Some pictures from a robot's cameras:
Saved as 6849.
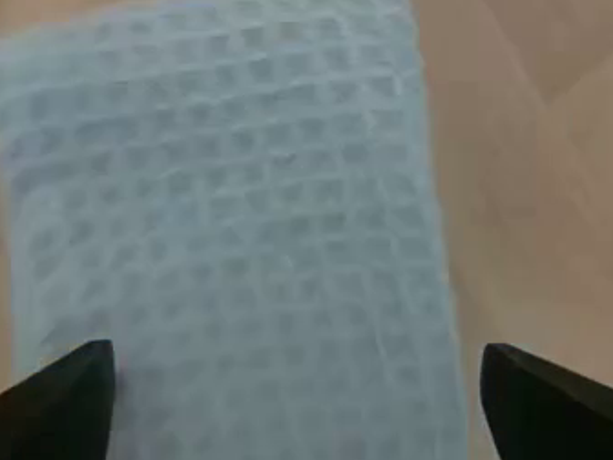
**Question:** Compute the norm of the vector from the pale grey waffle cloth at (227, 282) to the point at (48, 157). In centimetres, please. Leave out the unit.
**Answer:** 4.9

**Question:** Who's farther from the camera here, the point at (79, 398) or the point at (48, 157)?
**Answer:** point at (48, 157)

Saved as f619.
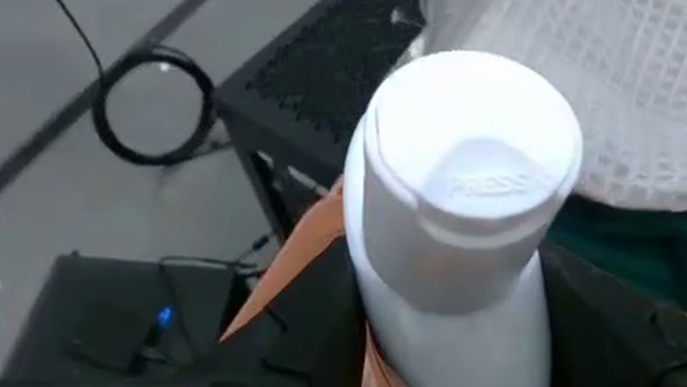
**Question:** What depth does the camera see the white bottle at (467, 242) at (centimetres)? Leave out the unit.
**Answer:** 6.4

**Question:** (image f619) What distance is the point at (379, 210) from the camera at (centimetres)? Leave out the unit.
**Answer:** 7.1

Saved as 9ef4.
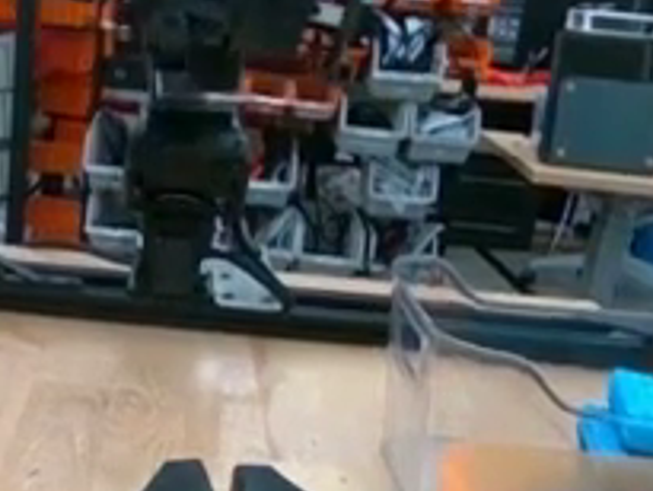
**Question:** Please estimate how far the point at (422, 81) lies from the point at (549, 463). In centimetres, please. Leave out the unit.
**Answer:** 177.6

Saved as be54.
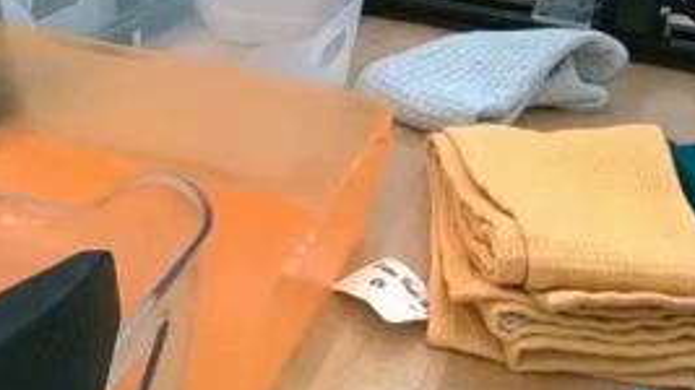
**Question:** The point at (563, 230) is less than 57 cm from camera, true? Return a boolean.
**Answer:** true

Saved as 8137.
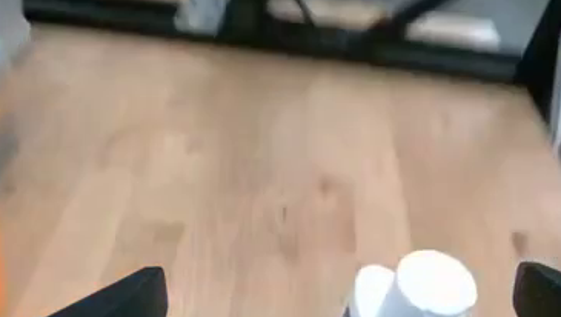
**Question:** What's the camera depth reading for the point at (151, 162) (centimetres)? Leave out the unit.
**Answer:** 45.4

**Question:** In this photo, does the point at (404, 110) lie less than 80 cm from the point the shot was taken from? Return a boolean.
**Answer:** true

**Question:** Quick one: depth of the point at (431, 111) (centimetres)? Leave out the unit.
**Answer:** 57.6

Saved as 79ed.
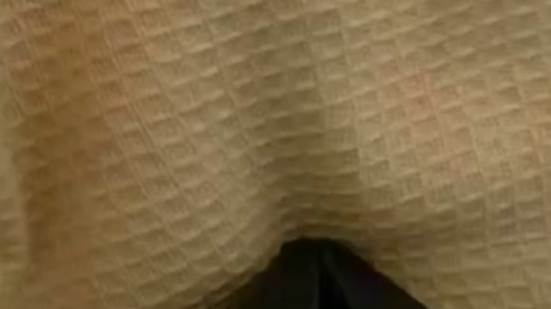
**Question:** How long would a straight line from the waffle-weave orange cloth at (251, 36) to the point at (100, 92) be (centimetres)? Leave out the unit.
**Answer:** 2.5

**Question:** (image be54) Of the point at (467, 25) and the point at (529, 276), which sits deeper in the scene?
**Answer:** point at (467, 25)

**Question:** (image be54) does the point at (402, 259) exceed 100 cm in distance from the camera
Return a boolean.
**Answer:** false

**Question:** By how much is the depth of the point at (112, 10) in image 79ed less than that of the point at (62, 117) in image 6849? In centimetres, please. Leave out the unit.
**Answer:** 3.3

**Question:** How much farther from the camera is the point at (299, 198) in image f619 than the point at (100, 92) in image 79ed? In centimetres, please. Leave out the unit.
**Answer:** 69.0

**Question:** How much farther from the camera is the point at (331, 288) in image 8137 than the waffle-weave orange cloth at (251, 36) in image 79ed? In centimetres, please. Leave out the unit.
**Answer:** 27.6

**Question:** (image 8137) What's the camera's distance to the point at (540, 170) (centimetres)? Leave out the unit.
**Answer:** 51.8

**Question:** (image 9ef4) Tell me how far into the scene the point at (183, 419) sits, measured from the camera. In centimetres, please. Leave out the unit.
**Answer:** 60.3

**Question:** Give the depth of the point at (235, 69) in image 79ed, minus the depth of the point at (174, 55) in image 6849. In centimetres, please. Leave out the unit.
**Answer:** -3.7

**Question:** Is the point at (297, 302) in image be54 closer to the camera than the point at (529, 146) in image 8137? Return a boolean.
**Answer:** true

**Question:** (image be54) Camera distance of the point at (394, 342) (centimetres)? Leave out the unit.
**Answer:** 37.2

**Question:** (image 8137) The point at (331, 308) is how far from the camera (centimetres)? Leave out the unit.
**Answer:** 35.9

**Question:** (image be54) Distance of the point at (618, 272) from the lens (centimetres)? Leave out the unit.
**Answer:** 34.2

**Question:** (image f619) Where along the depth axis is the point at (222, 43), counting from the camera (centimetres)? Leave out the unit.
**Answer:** 150.3

